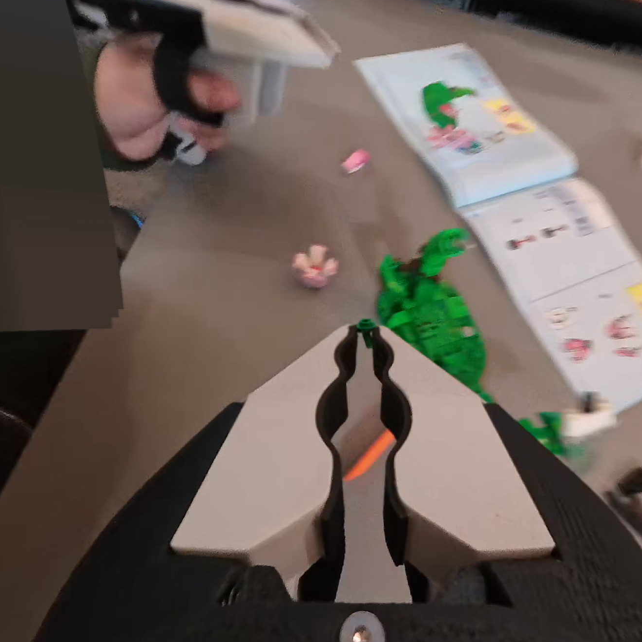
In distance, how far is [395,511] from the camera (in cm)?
6.7

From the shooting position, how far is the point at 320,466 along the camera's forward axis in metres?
0.077

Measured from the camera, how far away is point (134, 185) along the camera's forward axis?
4.105ft

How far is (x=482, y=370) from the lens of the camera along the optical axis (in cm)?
25.4

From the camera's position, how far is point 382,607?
0.048 metres

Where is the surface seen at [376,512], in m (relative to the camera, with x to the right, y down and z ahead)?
(0.033, 0.112, 0.213)

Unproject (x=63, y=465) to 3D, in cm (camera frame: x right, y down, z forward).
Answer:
(-13.8, 8.2, 22.5)

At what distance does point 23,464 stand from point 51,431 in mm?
20

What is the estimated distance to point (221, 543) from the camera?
64mm

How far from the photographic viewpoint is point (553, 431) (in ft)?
0.623

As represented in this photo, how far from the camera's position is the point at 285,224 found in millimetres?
313

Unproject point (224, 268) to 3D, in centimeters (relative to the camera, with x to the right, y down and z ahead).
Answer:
(-6.5, -3.3, 29.2)

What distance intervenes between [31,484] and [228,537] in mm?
214

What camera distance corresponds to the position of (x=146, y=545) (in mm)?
65
